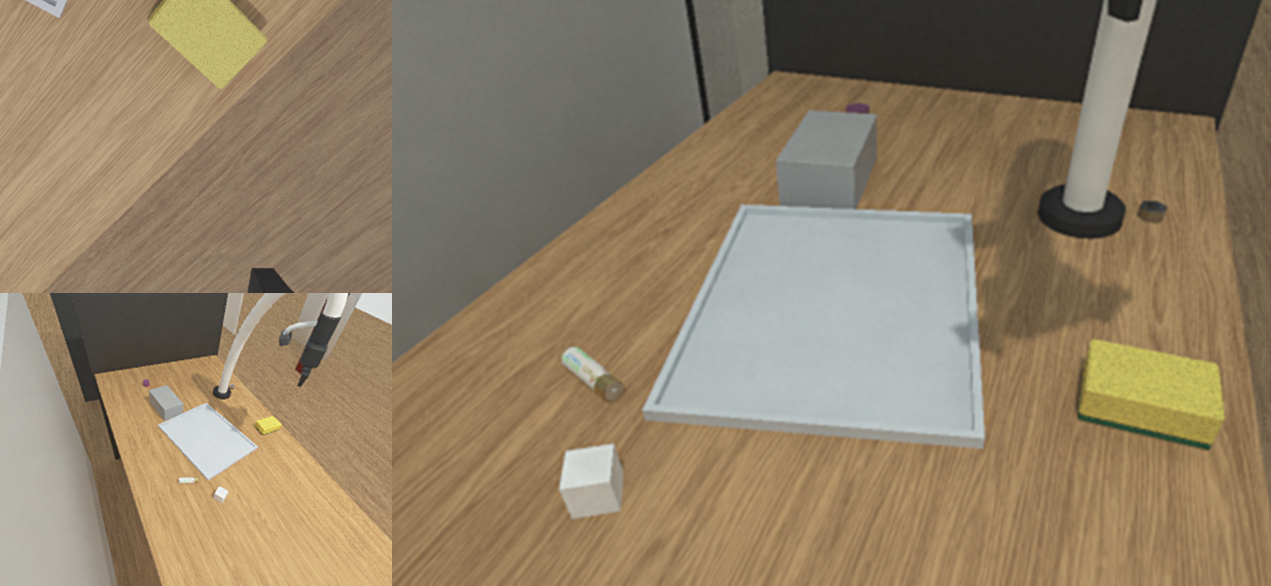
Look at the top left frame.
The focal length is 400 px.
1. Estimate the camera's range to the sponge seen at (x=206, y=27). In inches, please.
around 14.3in
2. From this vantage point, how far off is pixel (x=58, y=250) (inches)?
around 18.6in
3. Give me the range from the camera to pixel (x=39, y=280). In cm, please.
around 48.6cm
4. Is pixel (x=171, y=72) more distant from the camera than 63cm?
no
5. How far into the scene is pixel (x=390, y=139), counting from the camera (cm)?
around 132.5cm
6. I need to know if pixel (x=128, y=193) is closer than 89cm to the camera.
yes
